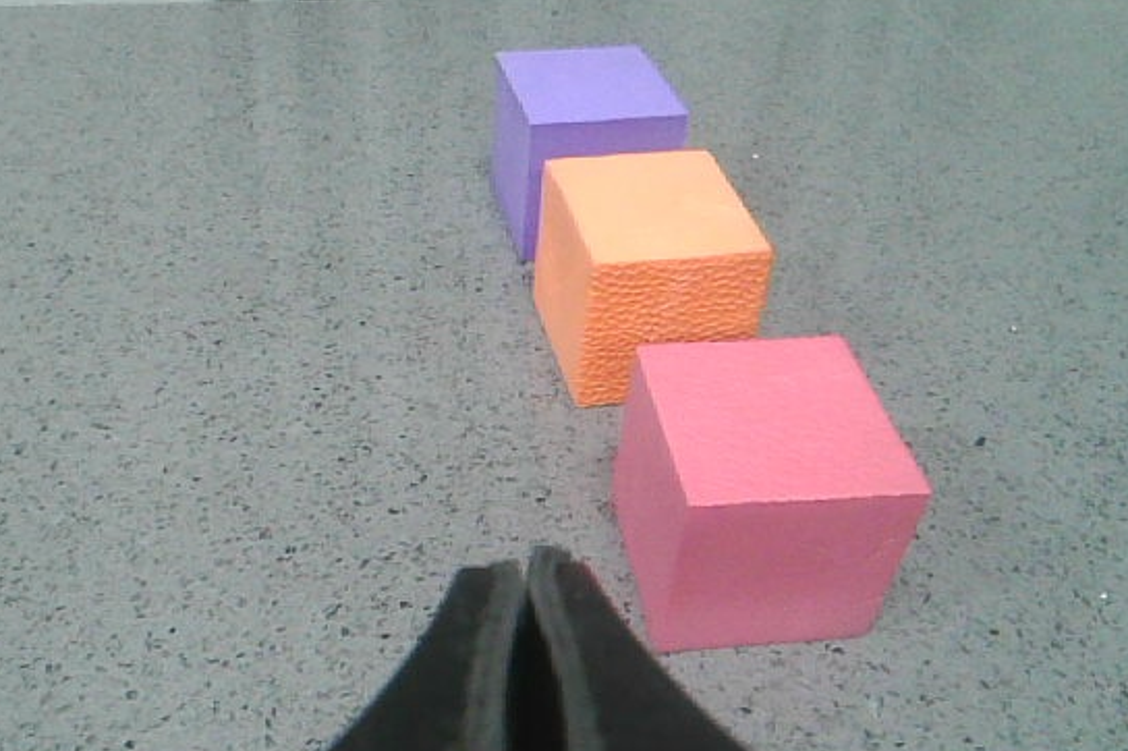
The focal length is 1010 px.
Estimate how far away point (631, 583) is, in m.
0.29
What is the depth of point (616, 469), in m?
0.30
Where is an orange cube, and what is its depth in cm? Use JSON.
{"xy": [654, 254], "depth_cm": 31.0}
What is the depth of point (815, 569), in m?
0.26
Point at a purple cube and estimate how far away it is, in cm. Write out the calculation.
Pixel: (567, 100)
Edge pixels: (493, 172), (645, 58)
Apparent span = √((645 − 493)² + (172 − 58)²) = 190 px
True span ≈ 7.6 cm
Depth = focal length × true span ÷ apparent span = 1010 × 7.6 ÷ 190 = 40.4 cm
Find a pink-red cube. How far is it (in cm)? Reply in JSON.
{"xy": [770, 484], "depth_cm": 24.0}
